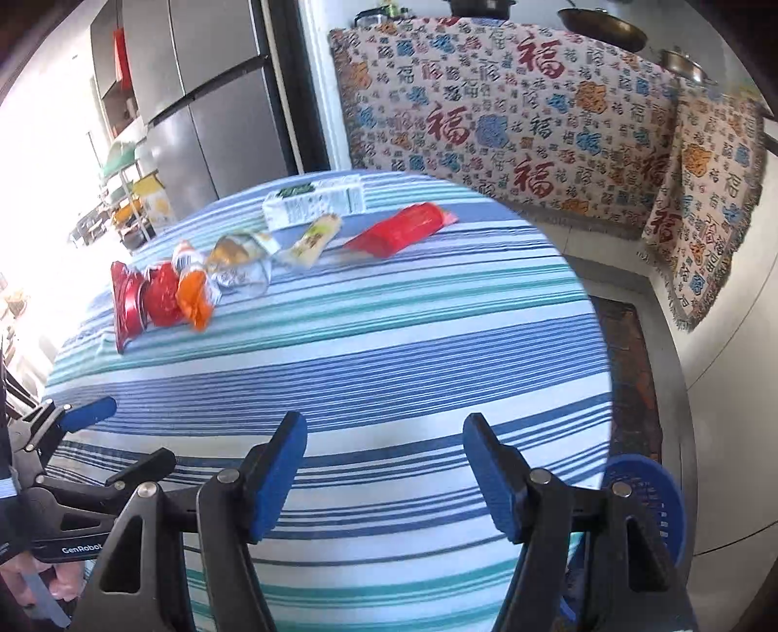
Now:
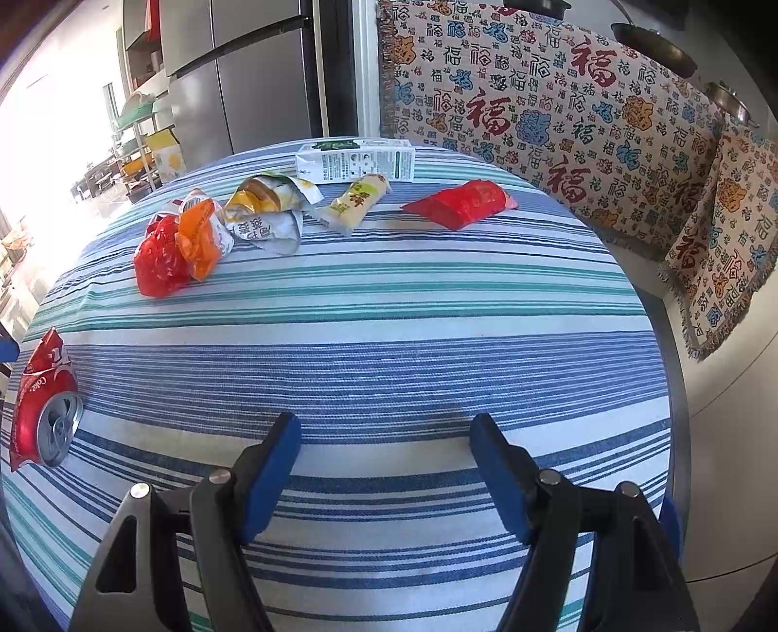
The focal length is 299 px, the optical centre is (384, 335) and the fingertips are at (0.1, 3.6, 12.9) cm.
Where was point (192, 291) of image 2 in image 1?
[189, 332]
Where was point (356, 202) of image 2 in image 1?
[311, 243]
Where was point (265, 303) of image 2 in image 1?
[246, 335]
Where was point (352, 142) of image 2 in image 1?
[310, 184]
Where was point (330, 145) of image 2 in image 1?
[291, 191]
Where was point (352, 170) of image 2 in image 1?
[312, 212]
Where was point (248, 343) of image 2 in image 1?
[236, 368]
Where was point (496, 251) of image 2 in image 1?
[434, 266]
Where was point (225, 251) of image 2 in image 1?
[211, 297]
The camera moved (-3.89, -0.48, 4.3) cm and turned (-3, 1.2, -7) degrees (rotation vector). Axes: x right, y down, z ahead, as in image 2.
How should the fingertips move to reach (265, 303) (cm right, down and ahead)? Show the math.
Match in image 1: (246, 335)
Lens distortion: too large to triangulate
Depth by eye ≈ 16.3 cm
Right of the camera ≈ -6.9 cm
Down from the camera ≈ -1.9 cm
Offset = (right, down, depth) - fingertips = (-6.9, -1.9, 16.3) - (0.1, 3.6, 12.9) = (-7.0, -5.5, 3.4) cm
Is that point where the fingertips would close? no
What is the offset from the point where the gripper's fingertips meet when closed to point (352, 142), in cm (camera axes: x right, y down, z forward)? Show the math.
Match in image 1: (310, 184)
Lens distortion: too large to triangulate
Depth by eye ≈ 25.9 cm
Right of the camera ≈ -3.3 cm
Down from the camera ≈ -19.8 cm
Offset = (right, down, depth) - fingertips = (-3.3, -19.8, 25.9) - (0.1, 3.6, 12.9) = (-3.4, -23.4, 13.0) cm
Is that point where the fingertips would close? no
